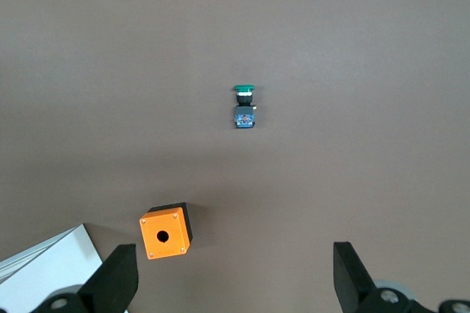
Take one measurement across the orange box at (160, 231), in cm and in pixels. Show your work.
Real span ~ 8.6 cm
Edge pixels: (142, 235), (190, 226)
Span in pixels = sqrt((190 - 142)**2 + (235 - 226)**2) = 49 px
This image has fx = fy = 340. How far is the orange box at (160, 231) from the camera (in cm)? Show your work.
Distance = focal length * real span / span in pixels = 340 * 8.6 / 49 = 59.7 cm
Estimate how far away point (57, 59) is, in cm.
63.4
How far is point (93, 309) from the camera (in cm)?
11.4
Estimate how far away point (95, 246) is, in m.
0.67
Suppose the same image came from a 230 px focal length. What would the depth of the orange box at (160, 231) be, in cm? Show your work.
Distance = focal length * real span / span in pixels = 230 * 8.6 / 49 = 40.4 cm
